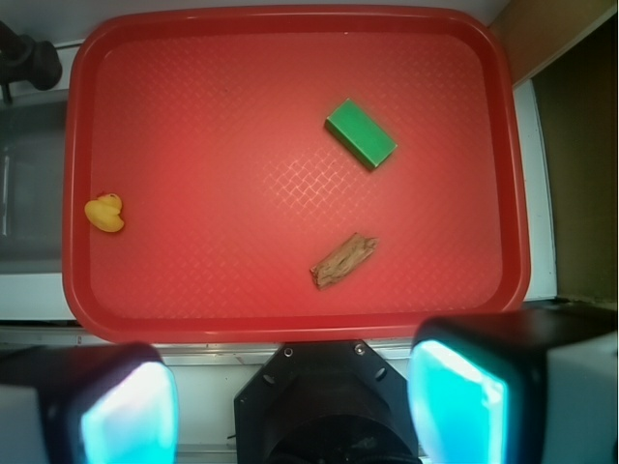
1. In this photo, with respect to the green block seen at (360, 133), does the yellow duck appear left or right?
left
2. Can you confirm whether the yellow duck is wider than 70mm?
No
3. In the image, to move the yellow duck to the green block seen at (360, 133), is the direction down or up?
up
